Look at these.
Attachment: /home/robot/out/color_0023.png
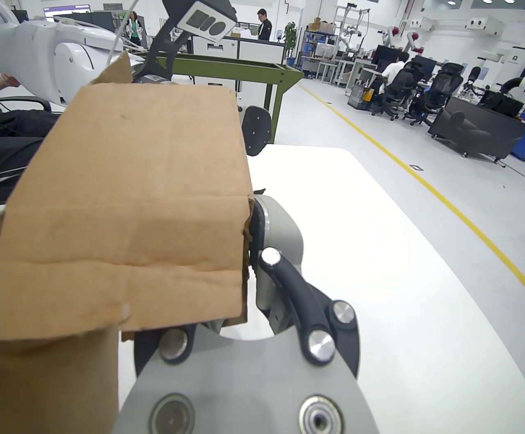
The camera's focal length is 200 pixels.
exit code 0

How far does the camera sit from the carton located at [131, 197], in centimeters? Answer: 6.6 centimeters
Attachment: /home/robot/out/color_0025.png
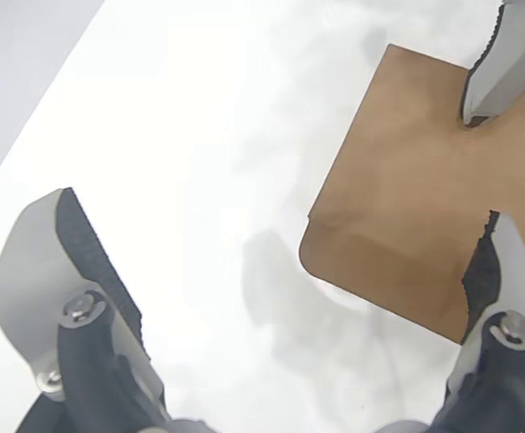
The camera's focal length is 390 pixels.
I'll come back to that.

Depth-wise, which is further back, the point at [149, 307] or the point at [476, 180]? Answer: the point at [149, 307]
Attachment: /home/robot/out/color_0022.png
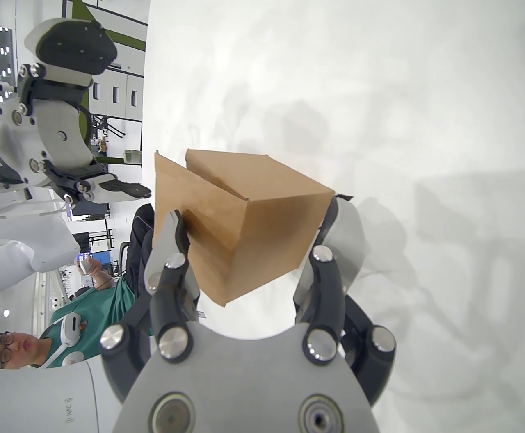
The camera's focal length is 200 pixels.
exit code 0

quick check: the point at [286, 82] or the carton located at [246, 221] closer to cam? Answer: the carton located at [246, 221]
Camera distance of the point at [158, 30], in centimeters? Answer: 40.1 centimeters
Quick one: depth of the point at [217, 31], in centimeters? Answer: 24.0 centimeters
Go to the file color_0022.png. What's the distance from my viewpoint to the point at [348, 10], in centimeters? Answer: 12.1 centimeters
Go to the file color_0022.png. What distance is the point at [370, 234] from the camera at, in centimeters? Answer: 13.1 centimeters
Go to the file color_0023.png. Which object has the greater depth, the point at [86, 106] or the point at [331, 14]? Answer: the point at [331, 14]
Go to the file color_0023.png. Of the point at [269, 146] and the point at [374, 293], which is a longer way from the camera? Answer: the point at [269, 146]
